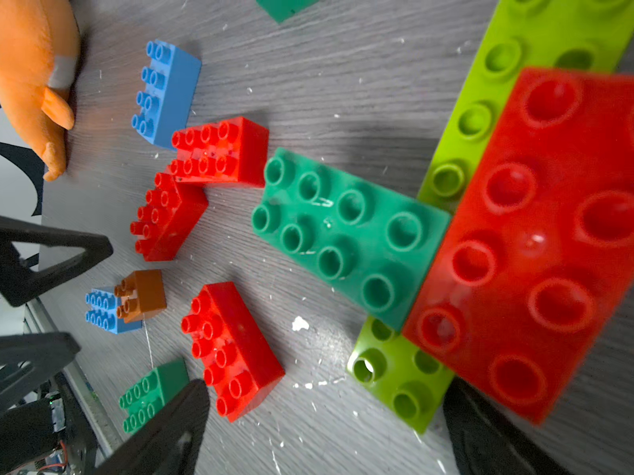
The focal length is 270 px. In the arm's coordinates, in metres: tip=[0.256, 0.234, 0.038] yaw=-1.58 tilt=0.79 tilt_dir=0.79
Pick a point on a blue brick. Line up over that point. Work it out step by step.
Blue brick: at (169, 76)
Spot straight below the gripper: (368, 366)
Offset right in the image ≈ -0.136 m
Offset up in the image ≈ 0.159 m
Image right, in the arm's axes = (cos(yaw), sin(yaw)) = (cos(-1.58), sin(-1.58)) = (-0.009, -1.000)
Image up, in the arm's axes = (-sin(yaw), cos(yaw)) = (1.000, -0.009)
Move = offset right * image right + offset up * image up = -0.136 * (-0.009, -1.000) + 0.159 * (1.000, -0.009) = (0.160, 0.135) m
Target = tip + move = (0.256, 0.234) + (0.160, 0.135) = (0.416, 0.369) m
Distance to move = sqrt(0.160^2 + 0.135^2) = 0.209 m
Lined up already (within 0.02 m)? 0.209 >= 0.02, so no
